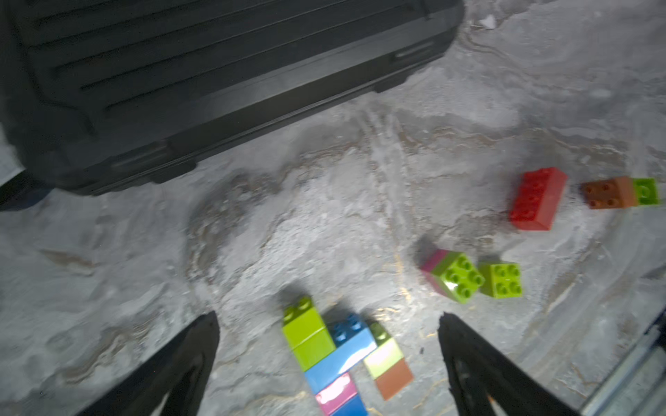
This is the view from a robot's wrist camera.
**Question:** The lime green lego brick seen at (382,358) on the left side of the tool? (yes/no)
**Answer:** No.

**Question:** Looking through the gripper camera, what's the vertical distance between the gripper's aim line and the lime green lego brick seen at (382,358)?
**Answer:** Down: 4.8 inches.

**Question:** Going 1 inch along the direction the fingers point: short of the lime green lego brick seen at (382,358) still? (yes/no)
**Answer:** Yes.

